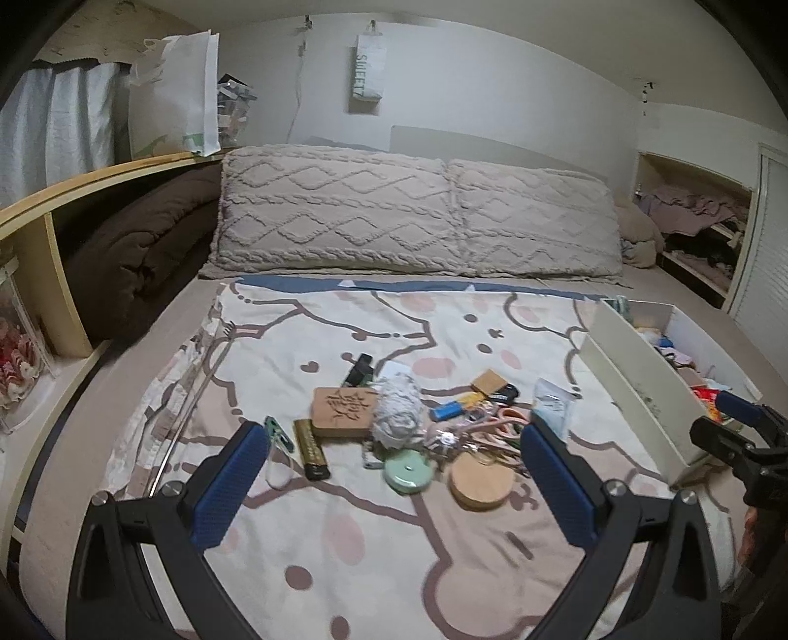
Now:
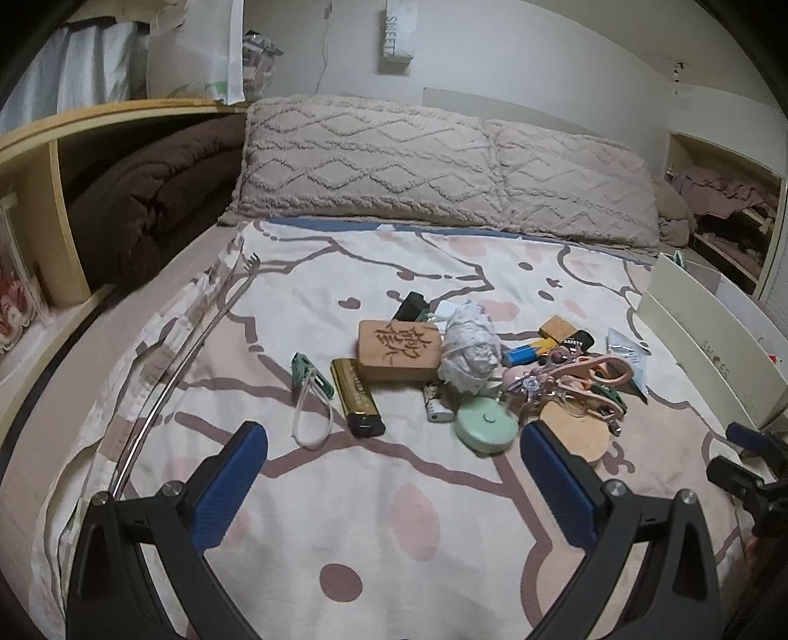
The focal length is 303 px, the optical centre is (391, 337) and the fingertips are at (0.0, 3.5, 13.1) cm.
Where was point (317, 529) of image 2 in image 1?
[283, 542]
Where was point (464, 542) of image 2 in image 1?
[382, 555]
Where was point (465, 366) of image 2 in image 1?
[388, 430]
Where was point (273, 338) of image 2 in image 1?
[249, 400]
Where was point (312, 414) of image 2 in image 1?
[278, 464]
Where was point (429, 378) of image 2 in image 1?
[366, 435]
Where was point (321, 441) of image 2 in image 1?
[285, 484]
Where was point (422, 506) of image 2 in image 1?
[353, 529]
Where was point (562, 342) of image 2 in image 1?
[488, 396]
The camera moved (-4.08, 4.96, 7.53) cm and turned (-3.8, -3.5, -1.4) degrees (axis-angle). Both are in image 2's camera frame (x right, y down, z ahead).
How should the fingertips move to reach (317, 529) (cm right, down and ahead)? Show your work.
Match in image 1: (283, 542)
Lens distortion: too large to triangulate
Estimated depth ≈ 14.0 cm
Right of the camera ≈ -4.1 cm
Down from the camera ≈ 10.7 cm
From the fingertips = (right, down, depth) − fingertips = (-4.1, 10.7, 14.0) − (0.0, 3.5, 13.1) = (-4.1, 7.2, 0.9) cm
Between the fingers? no
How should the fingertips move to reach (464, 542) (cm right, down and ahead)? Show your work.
Match in image 1: (382, 555)
Lens distortion: too large to triangulate
Estimated depth ≈ 14.1 cm
Right of the camera ≈ 4.2 cm
Down from the camera ≈ 11.8 cm
From the fingertips = (right, down, depth) − fingertips = (4.2, 11.8, 14.1) − (0.0, 3.5, 13.1) = (4.2, 8.3, 1.0) cm
Between the fingers? no
